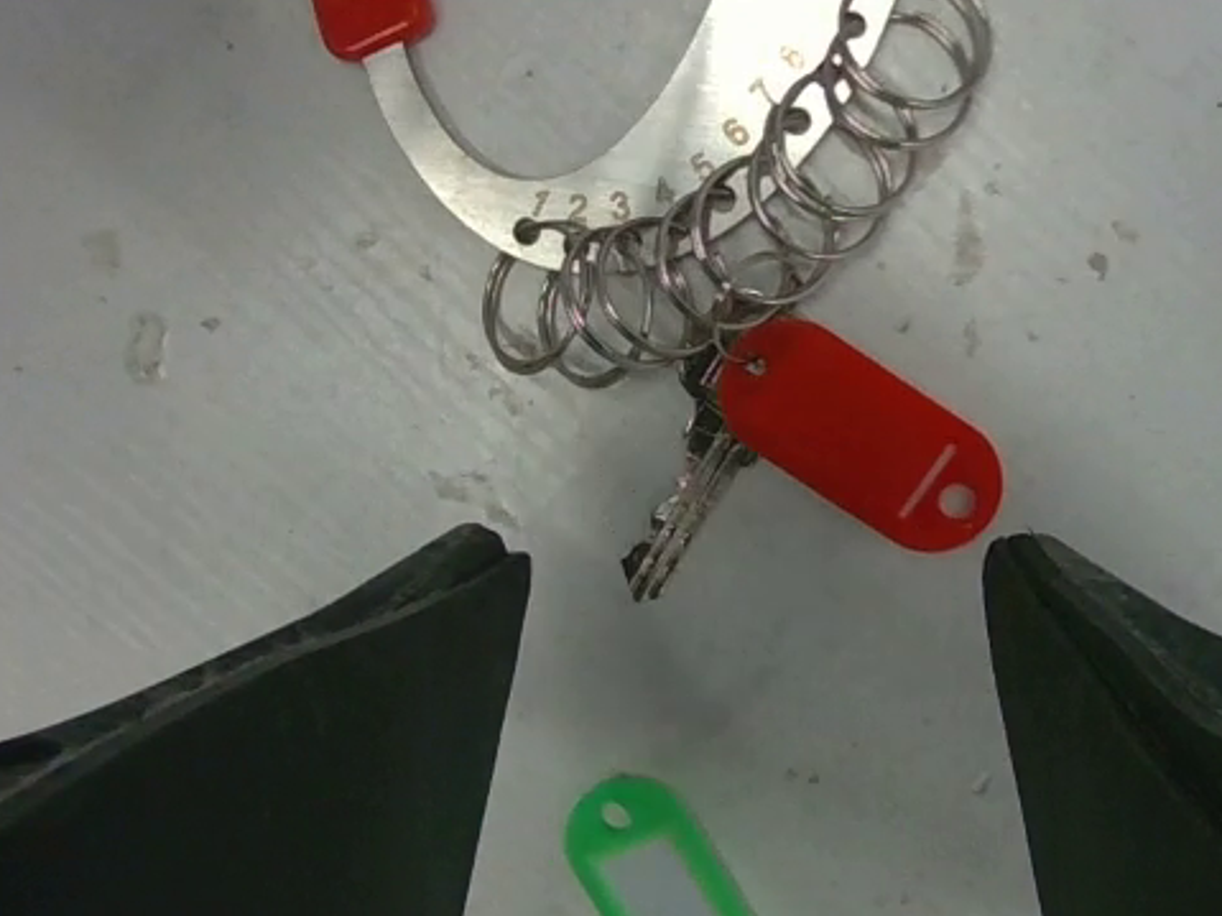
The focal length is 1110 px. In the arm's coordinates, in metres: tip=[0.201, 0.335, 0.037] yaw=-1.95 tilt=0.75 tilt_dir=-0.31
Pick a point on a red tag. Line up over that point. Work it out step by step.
Red tag: at (843, 424)
Spot straight below the gripper: (761, 499)
Gap right in the picture ≈ 0.013 m
Gap up in the picture ≈ 0.013 m
Picture right, in the arm's axes = (cos(yaw), sin(yaw)) = (cos(-1.95), sin(-1.95)) = (-0.370, -0.929)
Picture up, in the arm's axes = (-sin(yaw), cos(yaw)) = (0.929, -0.370)
Move = gap right × picture right + gap up × picture up = 0.013 × (-0.370, -0.929) + 0.013 × (0.929, -0.370) = (0.007, -0.017) m
Target = tip + move = (0.201, 0.335) + (0.007, -0.017) = (0.208, 0.318) m
Distance to move = √(0.007² + (-0.017)²) = 0.018 m
Lined up already (within 0.02 m)? 0.018 < 0.02, so yes
